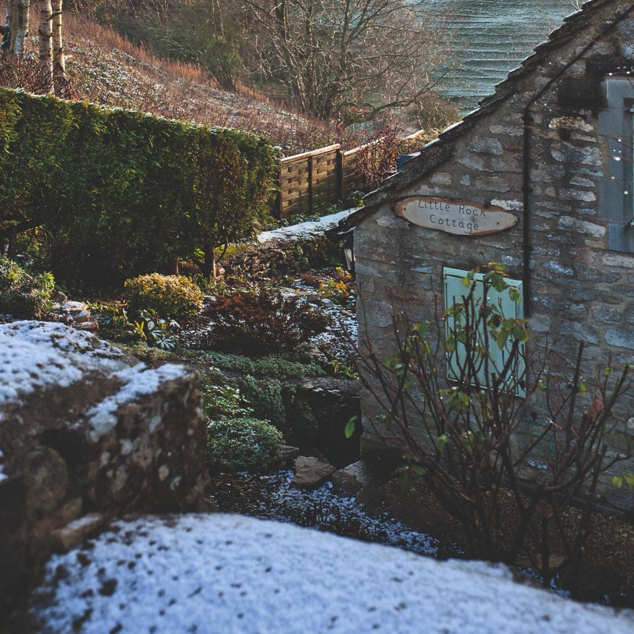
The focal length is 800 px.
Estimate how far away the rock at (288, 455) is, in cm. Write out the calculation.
Endpoints: (287, 445), (287, 467)
Physical span ≈ 21.4 cm
Apparent span = 467 - 445 = 22 px
Depth = focal length · physical span / apparent span = 800 · 21.4 / 22 = 778.2 cm
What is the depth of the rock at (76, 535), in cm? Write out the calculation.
Endpoints: (52, 544), (106, 518)
Physical span ≈ 16.4 cm
Apparent span = √((106 - 52)² + (544 - 518)²) = 60 px
Depth = focal length · physical span / apparent span = 800 · 16.4 / 60 = 218.7 cm
